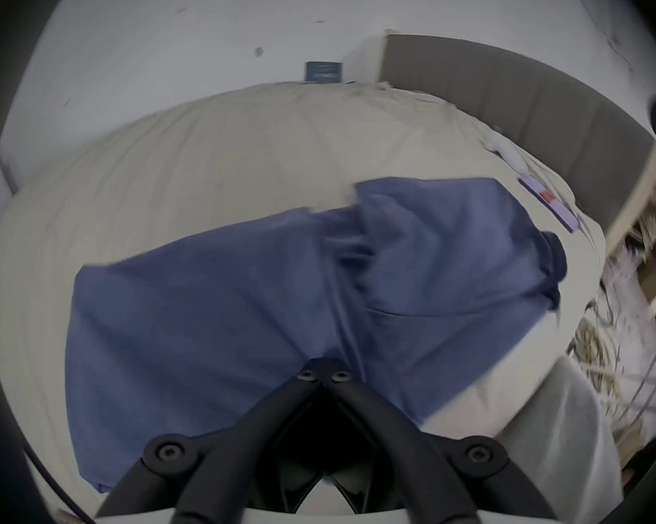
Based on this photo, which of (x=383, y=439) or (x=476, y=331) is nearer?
(x=383, y=439)

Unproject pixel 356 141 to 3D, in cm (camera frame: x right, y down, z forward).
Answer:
(4.5, -19.1, 32.4)

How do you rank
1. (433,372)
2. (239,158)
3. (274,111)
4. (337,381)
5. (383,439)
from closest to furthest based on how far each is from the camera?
(383,439), (337,381), (433,372), (239,158), (274,111)

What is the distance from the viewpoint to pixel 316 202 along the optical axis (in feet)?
0.733

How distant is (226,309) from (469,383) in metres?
0.185

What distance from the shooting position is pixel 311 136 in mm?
326

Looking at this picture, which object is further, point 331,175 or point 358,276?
point 331,175

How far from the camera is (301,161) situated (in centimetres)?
27.2

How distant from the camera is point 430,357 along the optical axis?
5.49 inches

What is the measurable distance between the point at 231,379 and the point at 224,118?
1.668 feet

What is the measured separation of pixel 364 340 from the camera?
143 mm

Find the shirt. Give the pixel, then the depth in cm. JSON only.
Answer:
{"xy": [211, 321], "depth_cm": 14.1}

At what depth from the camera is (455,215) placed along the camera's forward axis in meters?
0.189

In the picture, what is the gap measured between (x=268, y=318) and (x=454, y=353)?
13.6 cm

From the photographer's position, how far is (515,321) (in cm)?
15.3

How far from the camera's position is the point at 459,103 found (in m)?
0.525

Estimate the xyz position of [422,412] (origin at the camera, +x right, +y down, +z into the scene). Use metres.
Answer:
(0.064, 0.101, 0.121)

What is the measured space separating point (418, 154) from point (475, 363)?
31.1 centimetres
